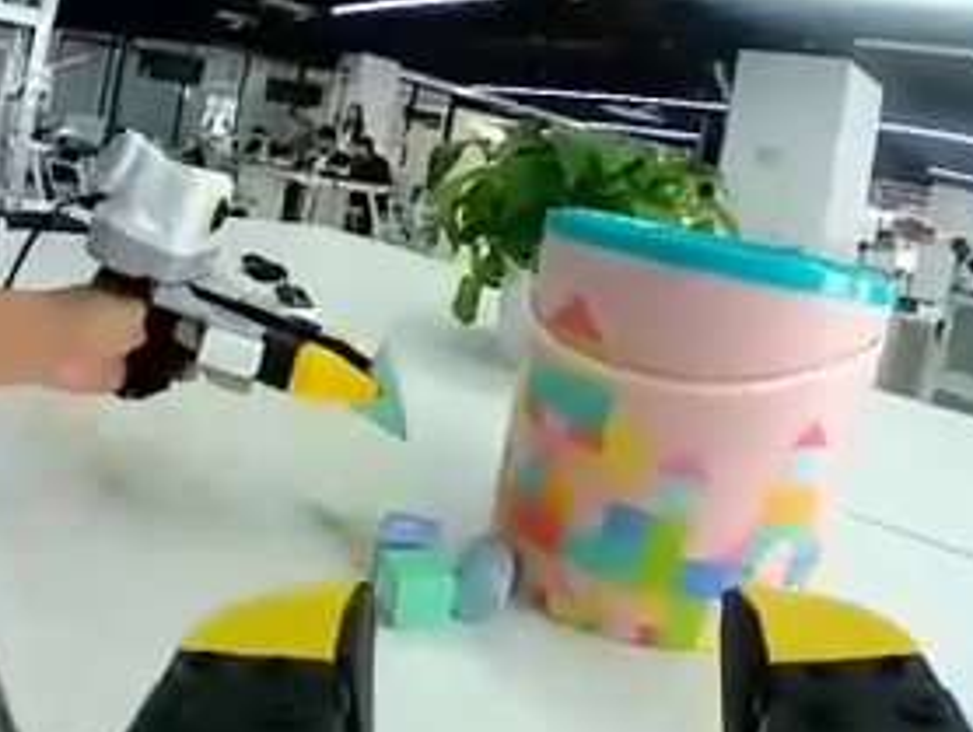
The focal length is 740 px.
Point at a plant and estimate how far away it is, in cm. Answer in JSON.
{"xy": [498, 194], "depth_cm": 78.8}
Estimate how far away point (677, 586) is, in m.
0.323
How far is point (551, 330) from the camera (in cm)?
36.0
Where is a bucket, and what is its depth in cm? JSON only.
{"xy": [698, 366], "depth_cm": 31.3}
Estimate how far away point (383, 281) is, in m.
1.294
